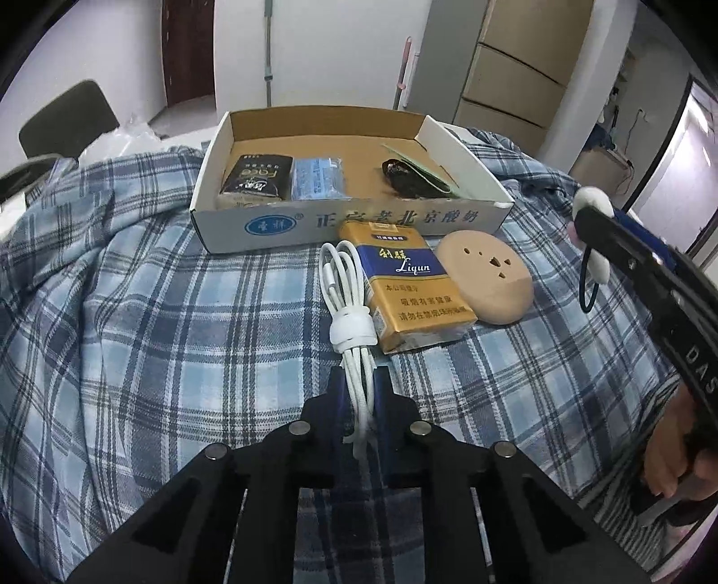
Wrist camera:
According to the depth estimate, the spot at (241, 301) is 153 mm from the camera.
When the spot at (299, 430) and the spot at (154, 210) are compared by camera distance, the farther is the spot at (154, 210).
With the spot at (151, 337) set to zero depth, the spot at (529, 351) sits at 35 mm.
